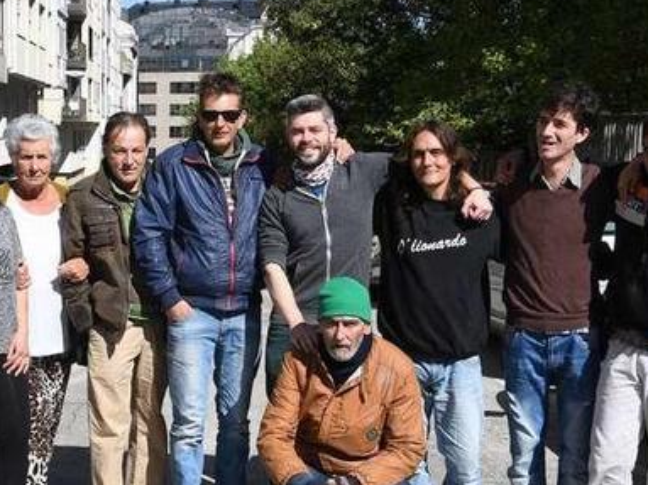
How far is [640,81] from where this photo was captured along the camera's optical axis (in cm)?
2215

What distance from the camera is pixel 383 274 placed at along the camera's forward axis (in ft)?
18.0

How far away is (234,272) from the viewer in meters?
5.42

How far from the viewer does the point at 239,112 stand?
5.42 meters

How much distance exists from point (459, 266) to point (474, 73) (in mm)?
18906

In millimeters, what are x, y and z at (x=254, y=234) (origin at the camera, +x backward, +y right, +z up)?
(-5448, -298, 36)

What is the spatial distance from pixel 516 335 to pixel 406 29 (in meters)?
30.1

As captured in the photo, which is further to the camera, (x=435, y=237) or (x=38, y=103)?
(x=38, y=103)

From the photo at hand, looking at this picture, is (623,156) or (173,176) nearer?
(173,176)

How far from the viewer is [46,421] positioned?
539cm

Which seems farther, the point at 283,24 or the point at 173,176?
the point at 283,24

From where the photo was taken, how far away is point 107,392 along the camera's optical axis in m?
5.53

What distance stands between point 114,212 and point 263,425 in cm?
119

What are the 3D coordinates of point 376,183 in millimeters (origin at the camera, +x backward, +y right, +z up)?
(-5476, 219, 250)

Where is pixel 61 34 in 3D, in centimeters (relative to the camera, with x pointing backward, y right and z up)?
(-5392, -1118, 889)

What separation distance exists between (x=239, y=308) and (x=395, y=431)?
95 cm

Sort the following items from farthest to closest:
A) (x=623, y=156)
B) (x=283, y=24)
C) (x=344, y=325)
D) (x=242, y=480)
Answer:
(x=283, y=24) → (x=623, y=156) → (x=242, y=480) → (x=344, y=325)

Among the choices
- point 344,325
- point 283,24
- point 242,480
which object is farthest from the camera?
point 283,24

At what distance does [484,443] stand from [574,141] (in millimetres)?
3241

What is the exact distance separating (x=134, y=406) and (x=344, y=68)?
124ft

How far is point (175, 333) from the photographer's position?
17.8 feet

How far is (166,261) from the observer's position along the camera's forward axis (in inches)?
212

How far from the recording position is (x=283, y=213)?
5.37 m
